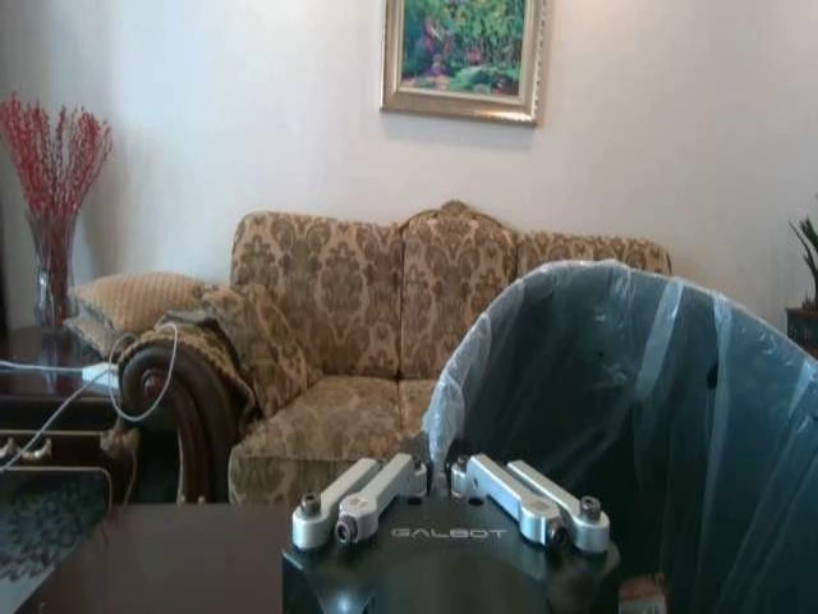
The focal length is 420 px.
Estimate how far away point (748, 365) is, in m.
0.242
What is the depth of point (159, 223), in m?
2.036
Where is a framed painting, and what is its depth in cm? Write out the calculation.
Location: (462, 58)
Edge pixels: (383, 53), (540, 62)
Span in the image = sqrt((540 - 383)**2 + (62 - 53)**2) = 157 px
True span ~ 79.3 cm
Depth = focal length * true span / span in the image = 420 * 79.3 / 157 = 212.1 cm
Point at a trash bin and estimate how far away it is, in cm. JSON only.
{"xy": [626, 380], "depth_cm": 27.2}
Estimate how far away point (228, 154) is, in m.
2.037
